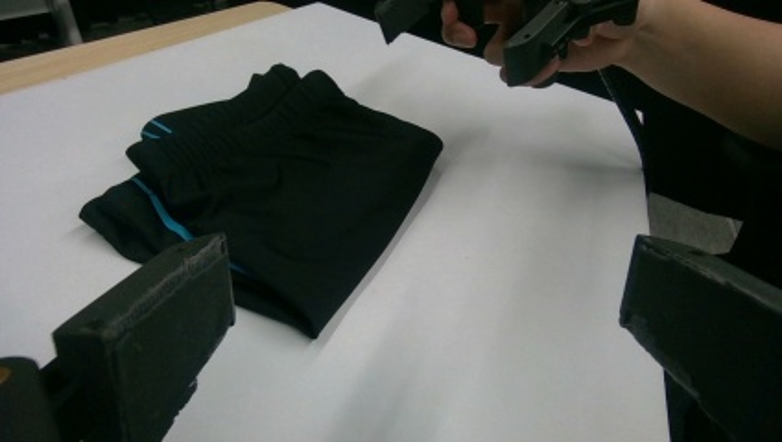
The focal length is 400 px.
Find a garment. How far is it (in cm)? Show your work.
Position in the image: (277, 185)
Edge pixels: (148, 121), (381, 253)
Apparent size = sqrt((381 - 148)^2 + (253 - 121)^2) = 268 px
Actual size: about 18.6 cm
Distance from the camera = focal length * actual size / apparent size = 400 * 18.6 / 268 = 27.8 cm
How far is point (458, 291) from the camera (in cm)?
25.2
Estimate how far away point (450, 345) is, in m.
0.223
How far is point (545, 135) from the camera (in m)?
0.428
